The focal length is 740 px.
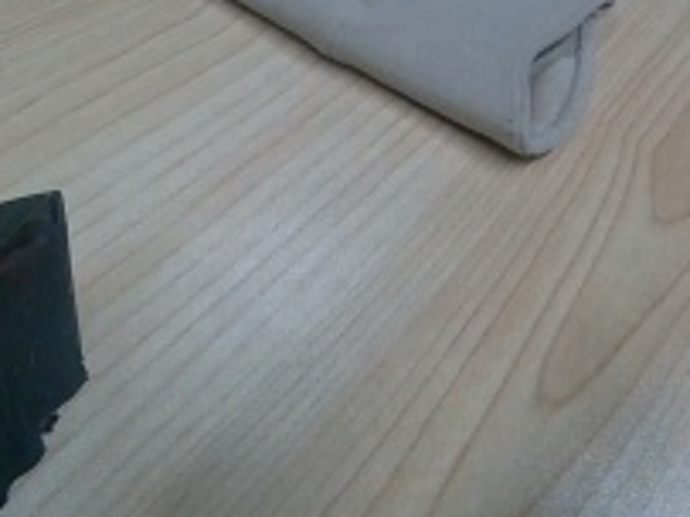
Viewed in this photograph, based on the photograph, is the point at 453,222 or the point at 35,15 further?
the point at 35,15

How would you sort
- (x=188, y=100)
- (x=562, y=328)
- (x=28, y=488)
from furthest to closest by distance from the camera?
1. (x=188, y=100)
2. (x=562, y=328)
3. (x=28, y=488)

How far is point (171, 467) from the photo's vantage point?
119 mm

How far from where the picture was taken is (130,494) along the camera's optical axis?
0.378 feet

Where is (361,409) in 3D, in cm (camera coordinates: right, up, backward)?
(0.3, -2.6, -12.9)

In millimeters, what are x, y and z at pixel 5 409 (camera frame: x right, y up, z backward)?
(-35, -15, -77)

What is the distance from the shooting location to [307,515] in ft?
0.382

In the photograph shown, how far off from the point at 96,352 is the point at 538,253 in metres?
0.089

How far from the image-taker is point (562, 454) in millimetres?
127

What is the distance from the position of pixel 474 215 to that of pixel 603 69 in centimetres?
7.4

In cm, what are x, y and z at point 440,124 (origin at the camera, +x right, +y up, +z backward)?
(2.3, 3.3, -17.8)

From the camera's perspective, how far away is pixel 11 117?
0.533 feet

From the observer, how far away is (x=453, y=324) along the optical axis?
0.141 meters

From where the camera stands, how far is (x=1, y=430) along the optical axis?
0.251ft

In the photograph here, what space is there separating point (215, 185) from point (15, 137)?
4.5cm

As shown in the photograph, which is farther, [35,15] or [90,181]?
[35,15]

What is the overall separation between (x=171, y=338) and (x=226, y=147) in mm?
50

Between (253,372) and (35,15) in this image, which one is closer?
(253,372)

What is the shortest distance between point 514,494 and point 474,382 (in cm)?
2.1

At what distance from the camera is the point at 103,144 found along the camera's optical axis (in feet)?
0.527

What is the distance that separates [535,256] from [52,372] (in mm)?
101

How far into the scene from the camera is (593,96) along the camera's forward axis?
192 mm

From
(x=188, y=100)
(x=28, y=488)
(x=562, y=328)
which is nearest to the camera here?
(x=28, y=488)
